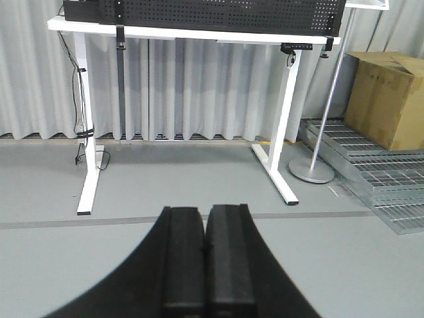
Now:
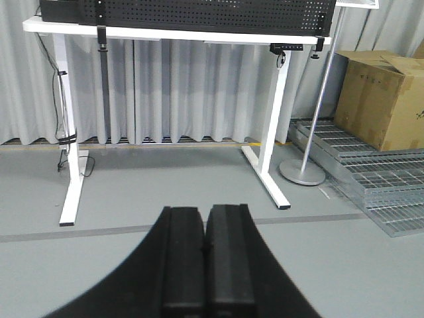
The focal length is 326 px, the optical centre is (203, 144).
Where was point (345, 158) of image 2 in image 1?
[354, 156]
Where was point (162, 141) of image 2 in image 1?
[175, 138]
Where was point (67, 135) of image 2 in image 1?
[85, 129]
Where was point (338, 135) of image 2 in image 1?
[347, 135]
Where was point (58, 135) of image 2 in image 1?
[77, 129]
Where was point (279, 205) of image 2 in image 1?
[287, 201]
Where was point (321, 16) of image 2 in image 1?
[331, 16]
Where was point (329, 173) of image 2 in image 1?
[338, 171]
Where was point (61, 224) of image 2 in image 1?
[78, 213]
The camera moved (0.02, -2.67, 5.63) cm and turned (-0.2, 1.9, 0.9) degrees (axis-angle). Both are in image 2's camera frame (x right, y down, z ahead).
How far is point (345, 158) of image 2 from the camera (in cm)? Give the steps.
In image 1: (354, 156)
Lens distortion: small
With the camera's turn undone = (354, 156) rotated by (0.2, -1.9, -0.9) degrees = (341, 152)
Parallax in y = 152 − 158 = -6 px, too small to triangulate
Estimated depth ≈ 187.5 cm
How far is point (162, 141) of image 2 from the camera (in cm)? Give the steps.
In image 1: (175, 138)
Lens distortion: small
With the camera's turn undone = (175, 138) rotated by (0.2, -1.9, -0.9) degrees = (164, 137)
Parallax in y = 137 − 141 = -4 px, too small to triangulate
Estimated depth ≈ 217.8 cm
